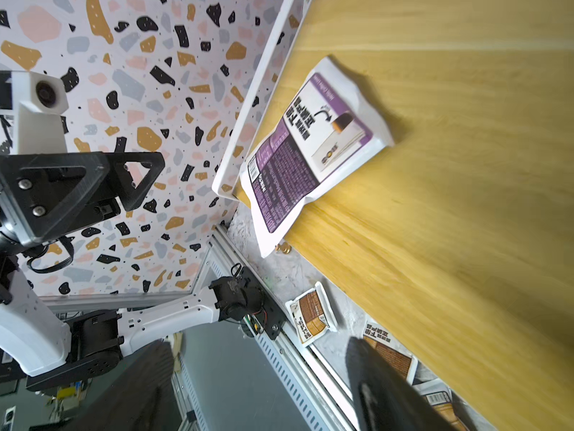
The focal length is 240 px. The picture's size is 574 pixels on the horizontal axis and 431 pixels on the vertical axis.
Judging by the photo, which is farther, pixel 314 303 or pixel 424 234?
pixel 314 303

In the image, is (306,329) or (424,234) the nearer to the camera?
(424,234)

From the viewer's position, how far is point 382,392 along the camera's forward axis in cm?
7.5

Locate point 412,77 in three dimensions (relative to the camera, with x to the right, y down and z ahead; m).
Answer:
(0.071, -0.075, 0.149)

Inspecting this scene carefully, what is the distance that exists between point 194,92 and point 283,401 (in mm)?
743

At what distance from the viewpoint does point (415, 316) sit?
130mm

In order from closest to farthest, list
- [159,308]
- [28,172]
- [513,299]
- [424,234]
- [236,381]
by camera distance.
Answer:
[513,299] < [424,234] < [28,172] < [159,308] < [236,381]

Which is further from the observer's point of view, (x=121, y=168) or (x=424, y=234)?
(x=121, y=168)

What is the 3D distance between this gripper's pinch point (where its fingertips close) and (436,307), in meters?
0.087

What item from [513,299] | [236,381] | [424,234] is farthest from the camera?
[236,381]

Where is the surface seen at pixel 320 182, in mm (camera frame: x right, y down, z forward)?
(21, -20, 159)

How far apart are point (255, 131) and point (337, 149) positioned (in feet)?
0.335

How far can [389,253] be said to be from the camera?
14.2cm

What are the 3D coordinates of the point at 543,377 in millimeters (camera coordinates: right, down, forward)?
(94, 56, 102)

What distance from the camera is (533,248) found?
0.355 feet

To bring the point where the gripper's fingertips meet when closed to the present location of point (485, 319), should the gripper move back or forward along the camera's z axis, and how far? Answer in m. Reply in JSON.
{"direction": "forward", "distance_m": 0.019}

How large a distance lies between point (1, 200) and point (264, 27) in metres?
0.706

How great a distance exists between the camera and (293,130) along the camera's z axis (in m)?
0.183

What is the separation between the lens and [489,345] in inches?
4.40

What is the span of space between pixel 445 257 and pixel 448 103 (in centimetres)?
7.3

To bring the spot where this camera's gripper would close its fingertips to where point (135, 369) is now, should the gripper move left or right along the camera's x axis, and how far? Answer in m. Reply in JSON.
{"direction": "left", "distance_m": 0.037}

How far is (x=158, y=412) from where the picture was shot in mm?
80

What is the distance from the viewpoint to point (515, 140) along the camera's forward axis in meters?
0.117

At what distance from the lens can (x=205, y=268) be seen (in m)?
0.864

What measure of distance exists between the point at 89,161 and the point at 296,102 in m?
0.160

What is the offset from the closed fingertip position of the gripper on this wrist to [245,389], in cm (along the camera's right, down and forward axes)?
(-10.2, 38.0, 53.7)

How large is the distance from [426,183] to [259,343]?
0.607 metres
